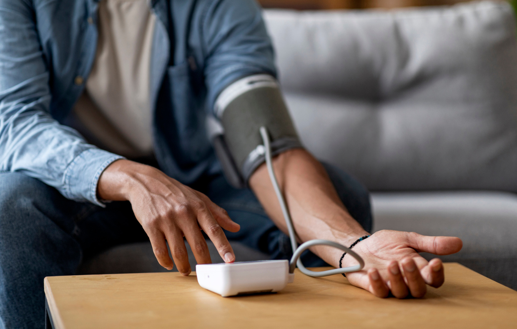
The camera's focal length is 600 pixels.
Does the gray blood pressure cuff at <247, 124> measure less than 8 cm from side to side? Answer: nope
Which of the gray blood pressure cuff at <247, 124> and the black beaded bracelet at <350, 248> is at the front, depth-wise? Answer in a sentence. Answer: Between the gray blood pressure cuff at <247, 124> and the black beaded bracelet at <350, 248>, the one closer to the camera is the black beaded bracelet.
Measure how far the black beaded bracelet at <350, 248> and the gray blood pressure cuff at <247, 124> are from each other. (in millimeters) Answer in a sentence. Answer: In the real scene, the black beaded bracelet at <350, 248> and the gray blood pressure cuff at <247, 124> are separated by 292 mm, point to point.
